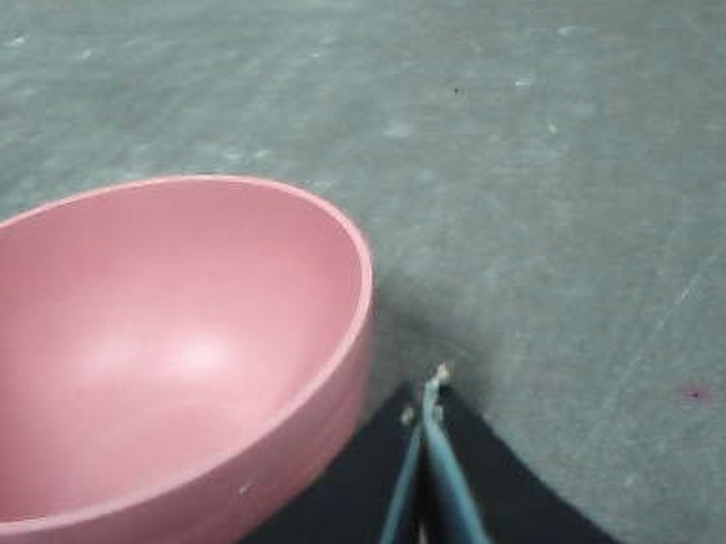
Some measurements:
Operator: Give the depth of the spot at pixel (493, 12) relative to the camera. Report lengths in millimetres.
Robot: around 605 millimetres
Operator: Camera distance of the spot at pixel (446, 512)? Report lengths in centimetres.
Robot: around 10.5 centimetres
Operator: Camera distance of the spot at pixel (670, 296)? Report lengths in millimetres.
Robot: around 325 millimetres
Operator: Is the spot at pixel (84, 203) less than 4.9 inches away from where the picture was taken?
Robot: no
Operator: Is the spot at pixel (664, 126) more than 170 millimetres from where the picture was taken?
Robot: yes
